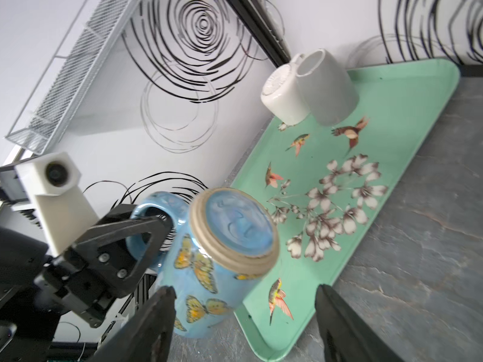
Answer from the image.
> Hit the mint-green tray at (x=405, y=92) sideways toward the nearest side edge of the frame. Which way is that, right or left?
right
> Pushed sideways the short way to the frame's border, which border does the mug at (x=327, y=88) hit, right or left?
right
